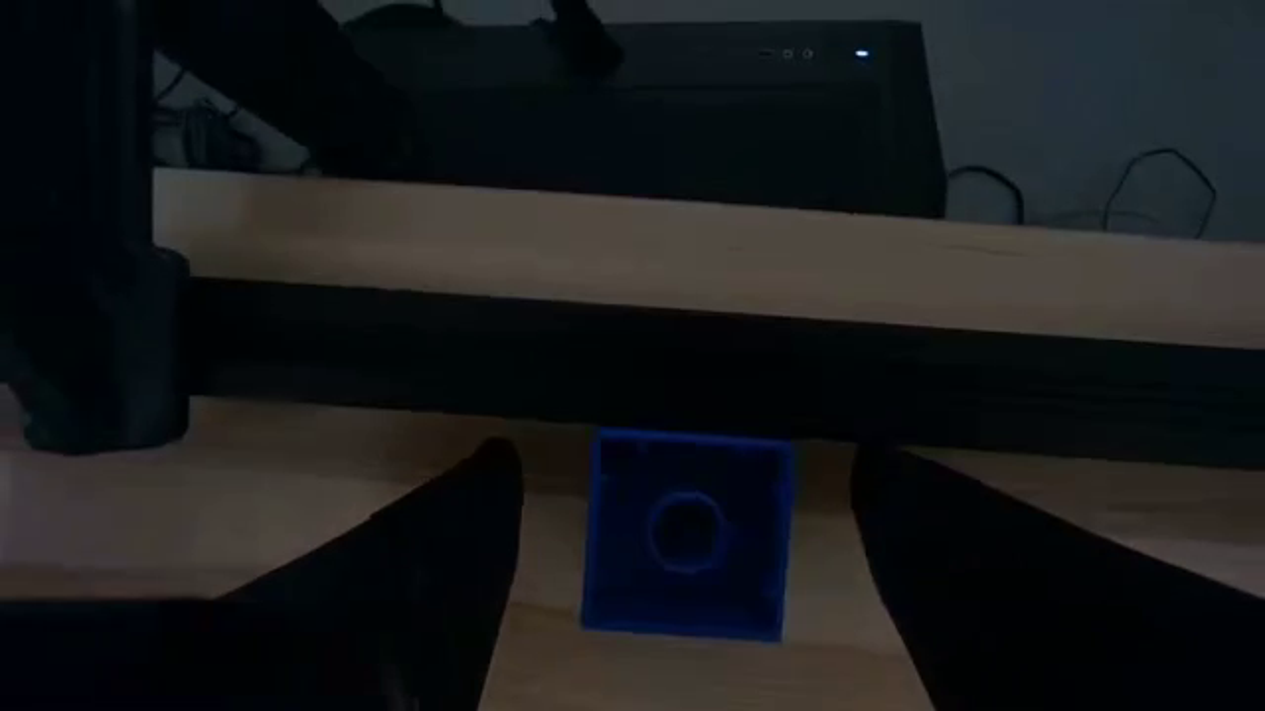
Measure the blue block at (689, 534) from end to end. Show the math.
Actual span ≈ 3.1 cm
Endpoints: (589, 528), (787, 541)
Span in pixels = sqrt((787 - 589)^2 + (541 - 528)^2) = 198 px
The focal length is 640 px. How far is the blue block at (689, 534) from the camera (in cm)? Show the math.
Distance from the camera = focal length * actual span / span in pixels = 640 * 3.1 / 198 = 10.0 cm
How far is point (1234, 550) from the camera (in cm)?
12.0
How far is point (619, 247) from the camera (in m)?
0.123
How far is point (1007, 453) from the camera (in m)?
0.121
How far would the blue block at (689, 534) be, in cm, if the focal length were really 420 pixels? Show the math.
Distance from the camera = focal length * actual span / span in pixels = 420 * 3.1 / 198 = 6.6 cm
